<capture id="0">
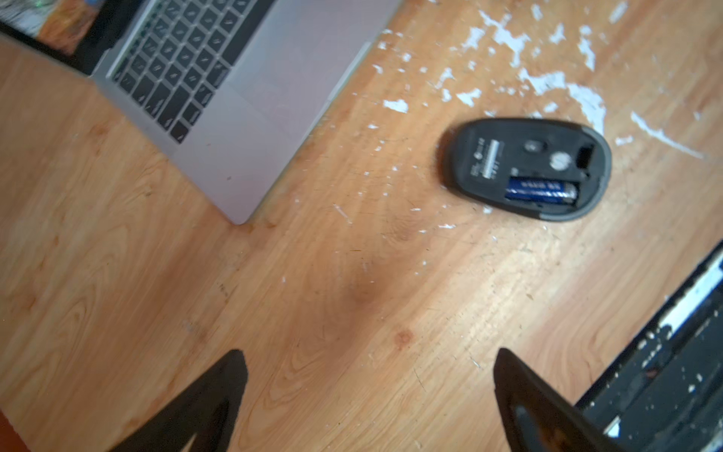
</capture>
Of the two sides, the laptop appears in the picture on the left.
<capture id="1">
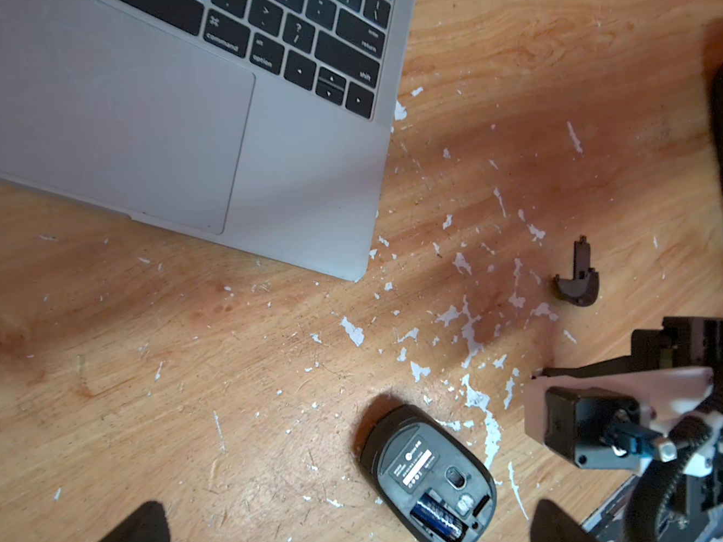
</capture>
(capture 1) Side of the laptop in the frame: left.
